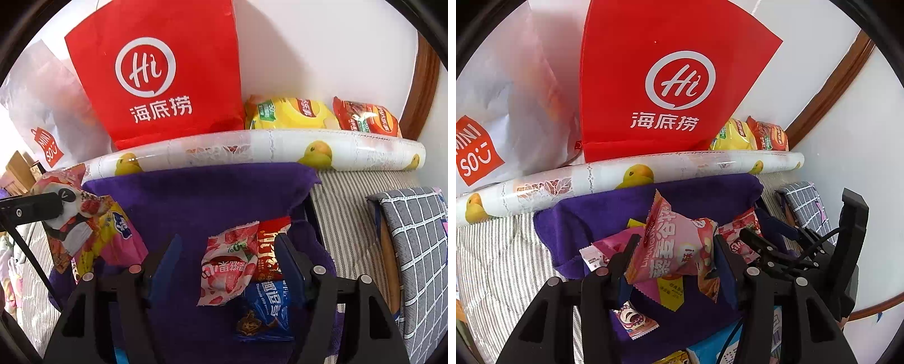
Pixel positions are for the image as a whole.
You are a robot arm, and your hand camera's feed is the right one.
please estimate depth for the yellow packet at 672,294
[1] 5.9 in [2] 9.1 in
1
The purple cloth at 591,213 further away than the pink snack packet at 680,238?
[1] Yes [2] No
1
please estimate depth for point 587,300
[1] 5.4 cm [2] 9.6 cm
1
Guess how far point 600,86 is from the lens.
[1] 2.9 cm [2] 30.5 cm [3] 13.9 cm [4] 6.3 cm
3
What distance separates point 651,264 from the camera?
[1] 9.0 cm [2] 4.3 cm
1
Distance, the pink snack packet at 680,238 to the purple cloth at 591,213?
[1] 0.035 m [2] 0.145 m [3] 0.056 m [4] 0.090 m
2
